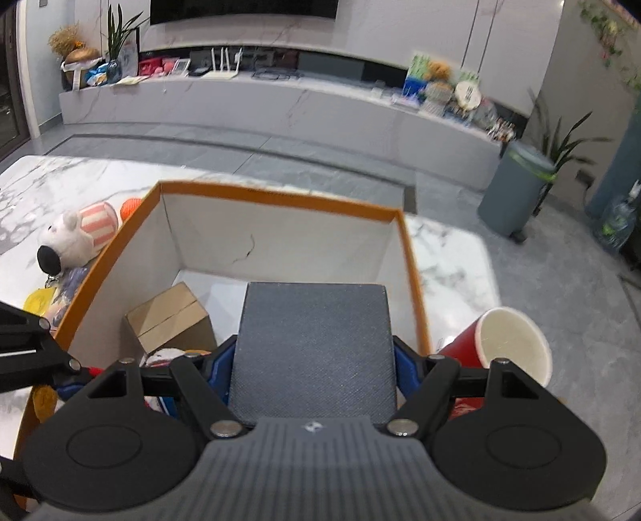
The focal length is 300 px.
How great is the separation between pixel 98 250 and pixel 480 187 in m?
1.659

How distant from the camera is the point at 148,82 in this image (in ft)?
4.488

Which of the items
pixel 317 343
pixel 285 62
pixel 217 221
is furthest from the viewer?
pixel 285 62

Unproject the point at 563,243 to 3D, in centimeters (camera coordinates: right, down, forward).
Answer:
(140.0, -16.5, 127.8)

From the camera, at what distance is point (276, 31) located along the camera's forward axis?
127.5 cm

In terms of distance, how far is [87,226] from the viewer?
0.269m

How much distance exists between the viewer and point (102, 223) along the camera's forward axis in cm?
28.3

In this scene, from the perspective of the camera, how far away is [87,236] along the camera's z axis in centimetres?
27.0

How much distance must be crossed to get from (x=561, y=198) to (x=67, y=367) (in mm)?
2365

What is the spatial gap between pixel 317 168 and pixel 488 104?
104.1cm

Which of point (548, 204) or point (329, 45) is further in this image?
point (548, 204)

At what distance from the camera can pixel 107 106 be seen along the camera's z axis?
1.512m

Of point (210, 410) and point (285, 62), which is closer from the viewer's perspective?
point (210, 410)

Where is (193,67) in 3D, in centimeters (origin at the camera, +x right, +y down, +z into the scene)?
(-78.8, -130.6, 147.0)

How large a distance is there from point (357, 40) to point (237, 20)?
2.327ft

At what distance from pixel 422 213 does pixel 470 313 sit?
94.0 cm

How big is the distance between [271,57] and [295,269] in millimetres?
1675

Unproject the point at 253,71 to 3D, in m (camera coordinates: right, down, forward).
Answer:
(-0.375, -1.179, 1.452)

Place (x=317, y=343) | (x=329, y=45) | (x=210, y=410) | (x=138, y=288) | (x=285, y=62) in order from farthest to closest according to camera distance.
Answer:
1. (x=285, y=62)
2. (x=329, y=45)
3. (x=138, y=288)
4. (x=317, y=343)
5. (x=210, y=410)

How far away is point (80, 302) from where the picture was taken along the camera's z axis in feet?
0.481

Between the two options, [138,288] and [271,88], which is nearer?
[138,288]

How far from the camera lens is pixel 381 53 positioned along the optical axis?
126.5 cm

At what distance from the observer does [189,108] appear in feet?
4.818
